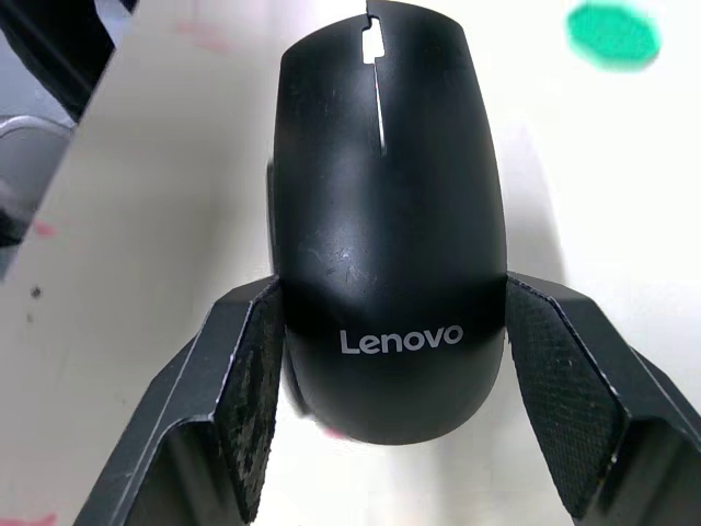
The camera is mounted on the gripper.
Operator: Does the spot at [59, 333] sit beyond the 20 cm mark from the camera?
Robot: no
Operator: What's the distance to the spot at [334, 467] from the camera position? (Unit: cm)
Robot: ~13.1 cm
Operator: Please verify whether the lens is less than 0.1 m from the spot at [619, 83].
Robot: no
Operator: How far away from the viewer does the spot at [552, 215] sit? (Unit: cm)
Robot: ~17.5 cm
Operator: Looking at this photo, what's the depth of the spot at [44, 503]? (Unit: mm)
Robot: ~128 mm
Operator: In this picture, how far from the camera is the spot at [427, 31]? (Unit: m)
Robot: ~0.103 m
